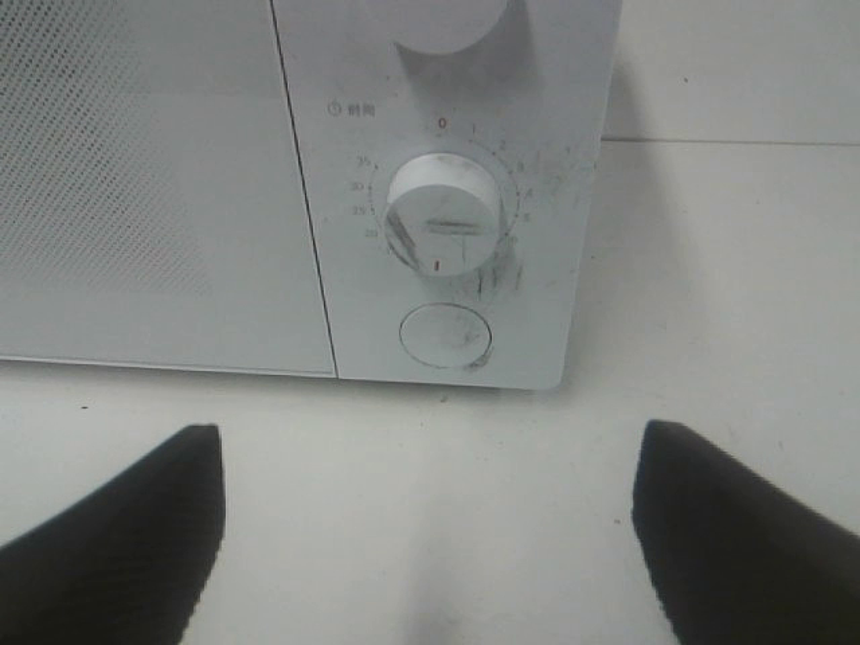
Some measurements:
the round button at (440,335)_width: 1.4 in
